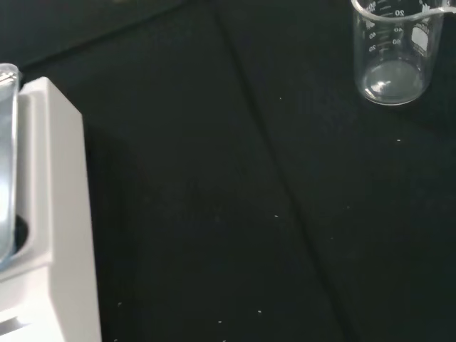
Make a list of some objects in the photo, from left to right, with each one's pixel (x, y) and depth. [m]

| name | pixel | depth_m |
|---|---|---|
| white digital scale | [48, 286] | 0.231 |
| clear glass beaker | [396, 42] | 0.257 |

